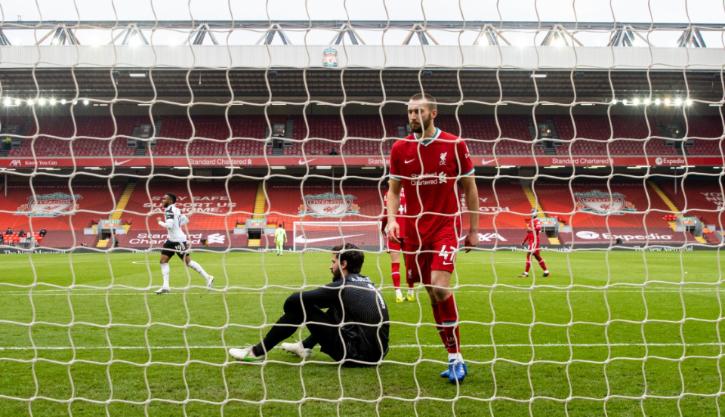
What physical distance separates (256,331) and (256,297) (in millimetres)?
2977

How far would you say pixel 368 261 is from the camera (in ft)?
58.1

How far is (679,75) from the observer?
2205 centimetres

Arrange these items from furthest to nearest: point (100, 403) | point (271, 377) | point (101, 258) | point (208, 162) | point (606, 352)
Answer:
point (208, 162), point (101, 258), point (606, 352), point (271, 377), point (100, 403)

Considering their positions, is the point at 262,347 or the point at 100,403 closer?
the point at 100,403

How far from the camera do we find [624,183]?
30781 mm

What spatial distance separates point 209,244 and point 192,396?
79.7ft

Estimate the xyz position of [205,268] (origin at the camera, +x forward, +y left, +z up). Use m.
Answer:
(14.81, 4.50, -1.72)

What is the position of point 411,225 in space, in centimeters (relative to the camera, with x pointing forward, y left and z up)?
(408, -38, -13)

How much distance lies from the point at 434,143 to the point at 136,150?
28.9 metres

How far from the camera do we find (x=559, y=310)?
7.02 meters

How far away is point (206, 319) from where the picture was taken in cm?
641

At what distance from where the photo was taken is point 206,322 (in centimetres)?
629

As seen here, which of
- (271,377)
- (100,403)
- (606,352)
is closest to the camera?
(100,403)

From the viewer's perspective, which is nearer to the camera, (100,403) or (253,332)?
(100,403)

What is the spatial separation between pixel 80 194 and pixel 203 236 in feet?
28.2

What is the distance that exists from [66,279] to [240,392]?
9.26m

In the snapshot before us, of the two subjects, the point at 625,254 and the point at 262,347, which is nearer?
the point at 262,347

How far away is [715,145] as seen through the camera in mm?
28266

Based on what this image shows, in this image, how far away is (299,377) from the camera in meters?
3.97

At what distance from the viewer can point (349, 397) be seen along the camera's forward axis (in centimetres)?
327

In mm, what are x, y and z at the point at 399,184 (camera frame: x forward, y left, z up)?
(4180, -295, 192)

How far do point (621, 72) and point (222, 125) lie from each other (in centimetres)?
2109
